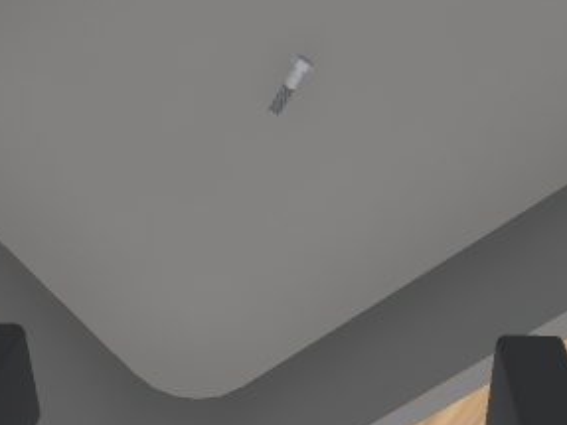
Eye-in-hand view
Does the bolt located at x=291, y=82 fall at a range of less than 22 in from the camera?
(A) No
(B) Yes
(B) Yes
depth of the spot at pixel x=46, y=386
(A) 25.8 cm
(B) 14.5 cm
(A) 25.8 cm
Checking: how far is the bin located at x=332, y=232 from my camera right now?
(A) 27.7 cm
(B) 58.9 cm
(A) 27.7 cm
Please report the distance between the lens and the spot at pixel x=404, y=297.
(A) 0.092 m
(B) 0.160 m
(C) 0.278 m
(C) 0.278 m
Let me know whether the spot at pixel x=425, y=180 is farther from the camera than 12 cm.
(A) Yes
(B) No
(A) Yes
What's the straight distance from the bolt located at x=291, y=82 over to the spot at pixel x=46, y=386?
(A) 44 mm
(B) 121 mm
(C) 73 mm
(B) 121 mm
